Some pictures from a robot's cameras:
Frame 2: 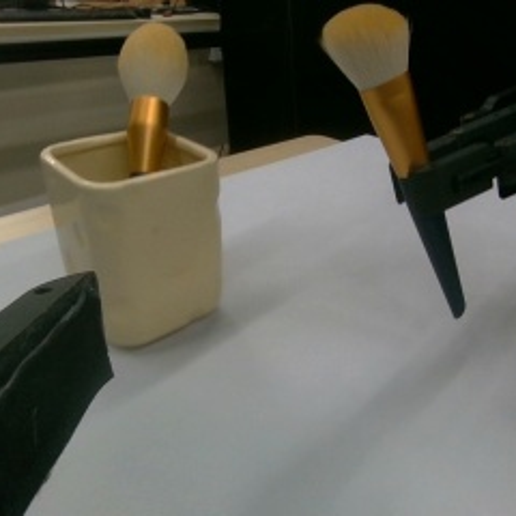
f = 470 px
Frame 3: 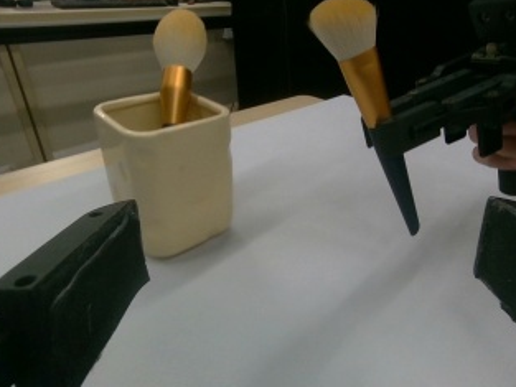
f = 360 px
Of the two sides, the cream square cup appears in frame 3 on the left.
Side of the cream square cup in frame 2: left.
